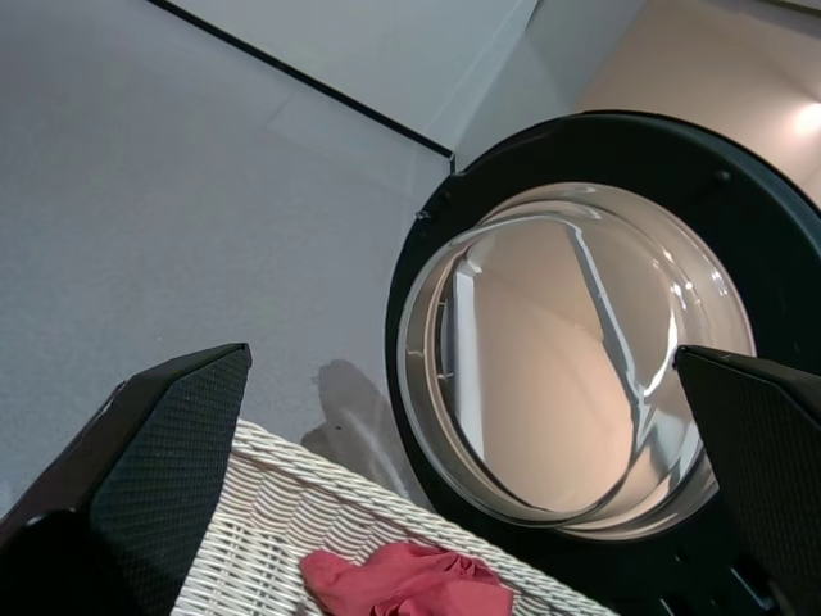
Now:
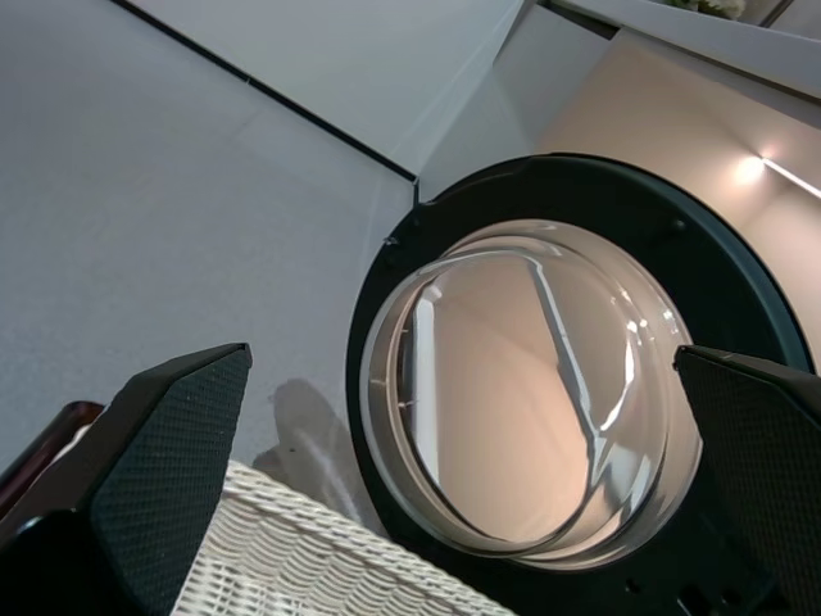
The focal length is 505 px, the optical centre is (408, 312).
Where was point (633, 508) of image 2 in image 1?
[682, 475]
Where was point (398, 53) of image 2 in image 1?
[427, 25]
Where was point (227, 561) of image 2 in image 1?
[274, 530]
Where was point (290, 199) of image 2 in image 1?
[326, 182]
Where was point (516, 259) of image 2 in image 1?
[553, 225]
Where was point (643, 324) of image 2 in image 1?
[688, 286]
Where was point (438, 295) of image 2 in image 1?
[477, 270]
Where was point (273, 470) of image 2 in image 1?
[320, 448]
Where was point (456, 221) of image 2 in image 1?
[488, 190]
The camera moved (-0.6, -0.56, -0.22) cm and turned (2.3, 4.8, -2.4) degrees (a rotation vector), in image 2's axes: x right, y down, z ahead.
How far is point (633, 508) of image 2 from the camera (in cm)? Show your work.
Same point in image 1: (682, 475)
Lens distortion: small
Without the rotation = (682, 475) rotated by (-2.3, -4.8, 2.4) degrees = (626, 501)
Shift in x = 626 - 633 = -7 px, too small to triangulate
Depth by eye ~ 34.6 cm
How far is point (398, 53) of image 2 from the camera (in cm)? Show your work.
Same point in image 1: (427, 25)
Lens distortion: small
Without the rotation = (427, 25) rotated by (-2.3, -4.8, 2.4) degrees = (396, 52)
Shift in x = 396 - 398 = -2 px, too small to triangulate
Depth by eye ~ 157.4 cm
